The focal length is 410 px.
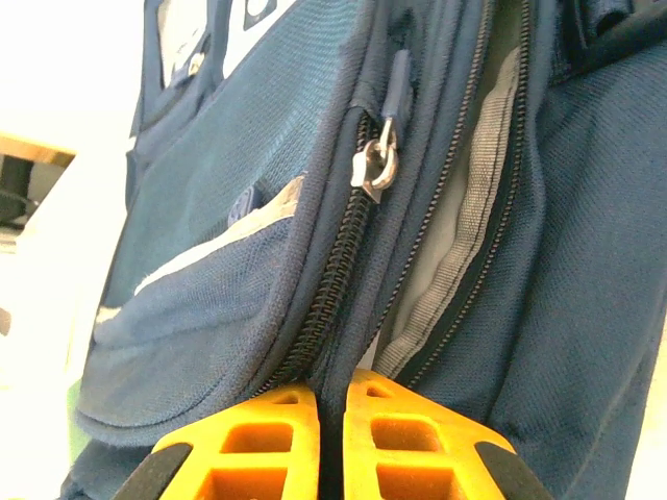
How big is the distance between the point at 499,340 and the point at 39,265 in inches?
28.98

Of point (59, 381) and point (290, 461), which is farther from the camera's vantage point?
point (59, 381)

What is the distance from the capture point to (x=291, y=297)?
0.264 feet

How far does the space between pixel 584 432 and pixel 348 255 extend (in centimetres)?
7.4

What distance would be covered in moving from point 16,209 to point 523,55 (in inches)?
124.00

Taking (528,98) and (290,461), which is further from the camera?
(528,98)

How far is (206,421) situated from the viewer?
7.1 cm

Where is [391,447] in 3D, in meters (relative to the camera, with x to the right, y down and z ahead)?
(0.011, 0.036, 0.074)

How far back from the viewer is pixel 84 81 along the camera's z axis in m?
0.574

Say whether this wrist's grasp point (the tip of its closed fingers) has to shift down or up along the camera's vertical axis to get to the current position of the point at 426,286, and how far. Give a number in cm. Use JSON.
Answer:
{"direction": "up", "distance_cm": 2.4}

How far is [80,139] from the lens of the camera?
0.685m

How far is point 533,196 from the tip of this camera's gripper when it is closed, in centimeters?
7.0

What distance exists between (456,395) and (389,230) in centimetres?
5.2

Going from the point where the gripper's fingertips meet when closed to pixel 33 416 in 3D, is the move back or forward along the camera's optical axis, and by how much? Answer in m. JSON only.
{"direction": "forward", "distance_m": 0.479}

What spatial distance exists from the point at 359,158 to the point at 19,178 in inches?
116.31

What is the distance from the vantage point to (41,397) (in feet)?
1.847

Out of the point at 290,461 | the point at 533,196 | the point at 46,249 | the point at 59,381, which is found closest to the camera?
the point at 290,461

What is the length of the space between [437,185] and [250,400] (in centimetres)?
5.7

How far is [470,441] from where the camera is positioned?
0.064 m

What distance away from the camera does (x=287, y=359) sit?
0.084 meters

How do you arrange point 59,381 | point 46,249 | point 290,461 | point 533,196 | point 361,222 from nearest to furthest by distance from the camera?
point 290,461 → point 361,222 → point 533,196 → point 59,381 → point 46,249

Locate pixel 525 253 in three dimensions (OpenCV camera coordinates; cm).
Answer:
(5.0, 0.2, 10.5)

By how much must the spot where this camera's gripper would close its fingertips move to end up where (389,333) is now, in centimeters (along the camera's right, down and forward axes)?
(1.5, -1.1, 1.4)

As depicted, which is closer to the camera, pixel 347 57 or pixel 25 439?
pixel 347 57

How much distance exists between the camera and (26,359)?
0.480m

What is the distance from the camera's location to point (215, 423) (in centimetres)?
7.0

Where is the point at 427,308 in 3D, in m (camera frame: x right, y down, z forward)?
(0.025, 0.016, 0.107)
